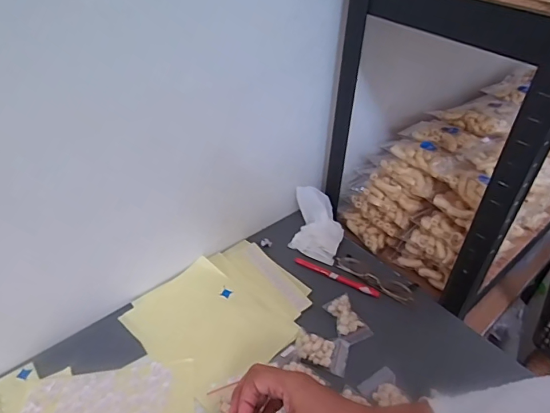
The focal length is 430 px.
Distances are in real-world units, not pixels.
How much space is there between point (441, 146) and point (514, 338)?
102.3 cm

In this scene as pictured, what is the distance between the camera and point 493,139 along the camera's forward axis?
73.9cm

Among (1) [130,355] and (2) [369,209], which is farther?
(2) [369,209]

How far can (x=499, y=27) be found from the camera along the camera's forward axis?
45.9cm

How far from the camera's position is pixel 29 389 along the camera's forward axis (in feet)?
1.791

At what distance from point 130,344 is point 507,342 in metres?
1.336

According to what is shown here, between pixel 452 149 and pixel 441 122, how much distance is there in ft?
0.245

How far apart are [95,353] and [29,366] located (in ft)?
0.270

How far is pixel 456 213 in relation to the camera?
65.1 cm

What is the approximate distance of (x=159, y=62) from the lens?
0.733 metres

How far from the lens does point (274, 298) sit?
66.7 cm

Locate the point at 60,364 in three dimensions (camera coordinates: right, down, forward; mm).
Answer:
(-287, 211, 581)

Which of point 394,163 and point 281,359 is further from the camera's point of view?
point 394,163

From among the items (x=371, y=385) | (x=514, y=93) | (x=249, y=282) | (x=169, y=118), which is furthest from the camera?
(x=514, y=93)

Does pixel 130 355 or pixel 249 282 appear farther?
pixel 249 282

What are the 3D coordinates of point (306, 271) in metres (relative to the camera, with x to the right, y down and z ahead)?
(0.052, 0.106, 0.705)

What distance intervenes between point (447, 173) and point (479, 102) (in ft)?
1.055

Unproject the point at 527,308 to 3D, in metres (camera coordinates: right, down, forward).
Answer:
(0.863, 0.348, 1.479)

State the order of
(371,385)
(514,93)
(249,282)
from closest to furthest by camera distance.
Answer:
(371,385) → (249,282) → (514,93)

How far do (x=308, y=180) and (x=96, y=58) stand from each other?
0.416 metres

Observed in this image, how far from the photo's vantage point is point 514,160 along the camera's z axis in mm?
512

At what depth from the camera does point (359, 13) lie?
1.975 feet

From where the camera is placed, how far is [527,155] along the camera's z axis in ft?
1.655
